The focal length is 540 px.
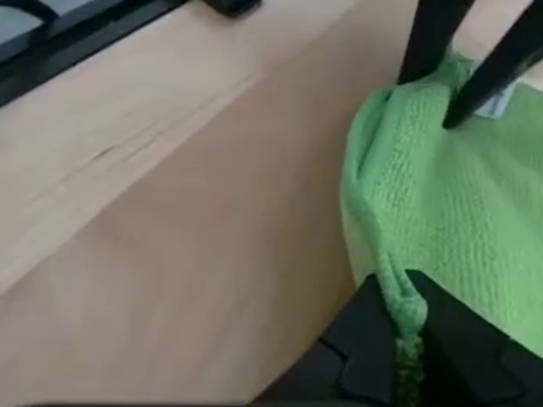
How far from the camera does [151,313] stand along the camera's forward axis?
0.142 meters

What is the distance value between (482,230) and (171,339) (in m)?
0.104

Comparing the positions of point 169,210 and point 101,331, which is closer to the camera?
point 101,331

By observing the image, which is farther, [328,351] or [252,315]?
[252,315]

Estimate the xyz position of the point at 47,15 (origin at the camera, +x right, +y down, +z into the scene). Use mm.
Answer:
(-74, -63, 189)

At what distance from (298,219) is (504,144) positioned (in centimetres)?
9.5

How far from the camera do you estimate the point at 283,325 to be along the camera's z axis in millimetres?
149

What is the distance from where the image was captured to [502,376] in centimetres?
6.1

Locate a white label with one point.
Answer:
(497, 103)

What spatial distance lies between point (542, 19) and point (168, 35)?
13.3 centimetres

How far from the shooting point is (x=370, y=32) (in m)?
0.239

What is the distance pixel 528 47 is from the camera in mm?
179

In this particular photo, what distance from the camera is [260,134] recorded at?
0.612 feet

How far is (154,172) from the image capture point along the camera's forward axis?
167mm

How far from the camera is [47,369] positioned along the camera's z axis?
0.424 ft

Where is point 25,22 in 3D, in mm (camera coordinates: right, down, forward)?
(-79, -59, 185)

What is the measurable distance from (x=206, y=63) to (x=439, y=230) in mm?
103

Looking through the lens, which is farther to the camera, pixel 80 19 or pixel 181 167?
pixel 80 19
